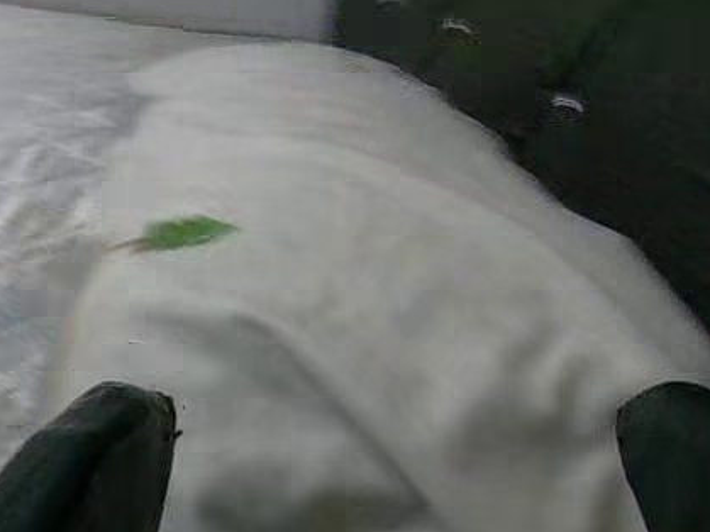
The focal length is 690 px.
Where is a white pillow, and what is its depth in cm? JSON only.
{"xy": [400, 363], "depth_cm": 28.1}
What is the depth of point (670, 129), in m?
0.440
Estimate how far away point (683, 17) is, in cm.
43.3
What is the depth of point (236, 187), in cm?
34.5
